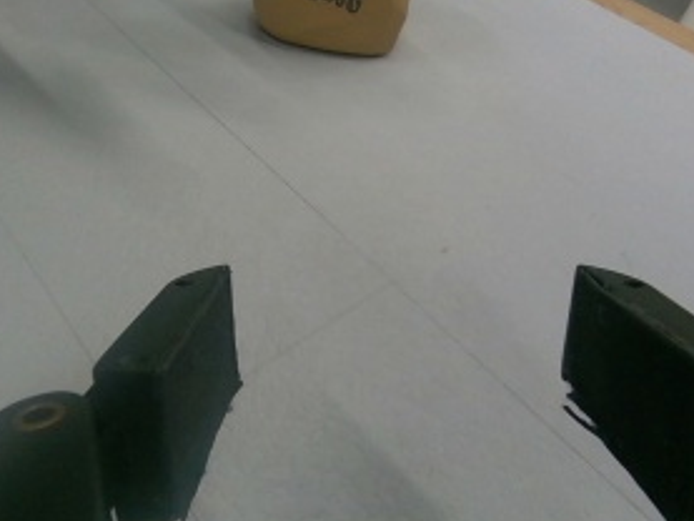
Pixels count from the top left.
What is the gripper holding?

Nothing

How far from the camera would you say the point @ (336, 8) is?

261 millimetres.

What's the distance to the point at (647, 424) from the camera position?

79 millimetres.

distance from camera to the point at (58, 319)?

161 millimetres.

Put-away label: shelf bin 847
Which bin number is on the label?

Bin 847

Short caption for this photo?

Open gripper over a pale surface

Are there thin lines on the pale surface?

Yes, thin dark lines run across it.

